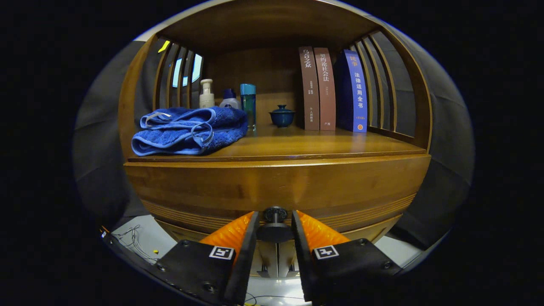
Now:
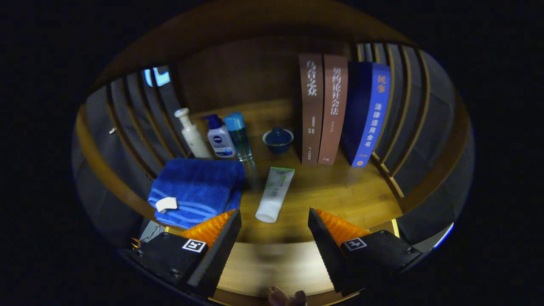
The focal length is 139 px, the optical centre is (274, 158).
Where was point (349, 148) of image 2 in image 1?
[345, 120]
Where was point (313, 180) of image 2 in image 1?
[317, 132]
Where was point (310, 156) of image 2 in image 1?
[312, 117]
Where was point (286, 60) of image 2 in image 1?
[291, 65]
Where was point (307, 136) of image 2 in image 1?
[307, 98]
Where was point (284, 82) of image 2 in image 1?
[289, 80]
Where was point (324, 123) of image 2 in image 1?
[319, 88]
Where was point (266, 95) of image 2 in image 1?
[274, 89]
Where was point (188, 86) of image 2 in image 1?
[213, 78]
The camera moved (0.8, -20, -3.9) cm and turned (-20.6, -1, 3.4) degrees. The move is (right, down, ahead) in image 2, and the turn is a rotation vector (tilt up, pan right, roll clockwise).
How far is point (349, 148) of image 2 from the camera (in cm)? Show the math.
In image 1: (345, 120)
Lens distortion: too large to triangulate
Depth by eye ≈ 28.8 cm
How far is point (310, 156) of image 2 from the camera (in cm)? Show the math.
In image 1: (312, 117)
Lens distortion: too large to triangulate
Depth by eye ≈ 27.3 cm
